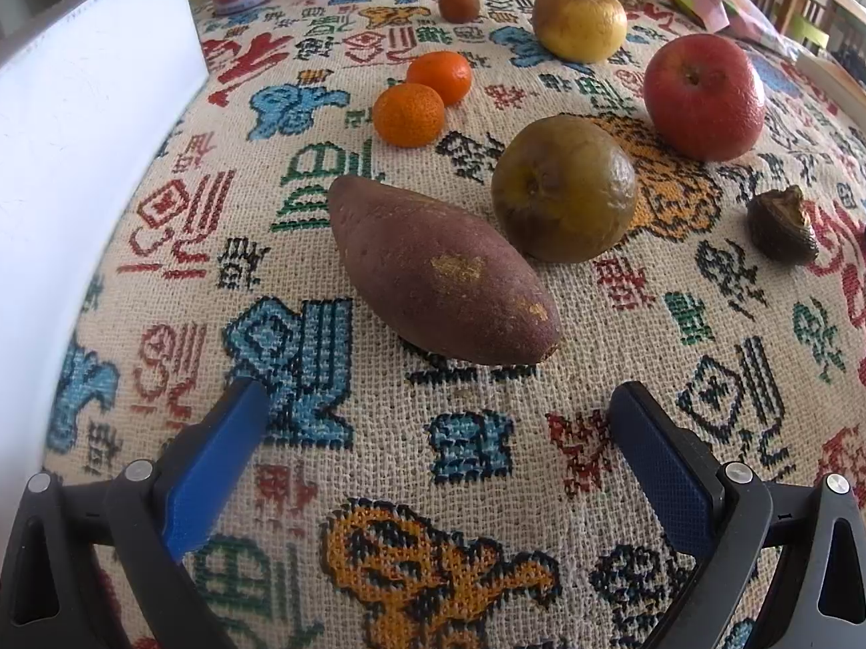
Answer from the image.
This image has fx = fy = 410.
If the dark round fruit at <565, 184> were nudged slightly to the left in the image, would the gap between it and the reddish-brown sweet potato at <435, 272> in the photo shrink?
yes
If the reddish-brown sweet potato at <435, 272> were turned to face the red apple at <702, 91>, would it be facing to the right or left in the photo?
right
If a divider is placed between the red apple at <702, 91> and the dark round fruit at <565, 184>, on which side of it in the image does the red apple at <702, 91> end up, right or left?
right
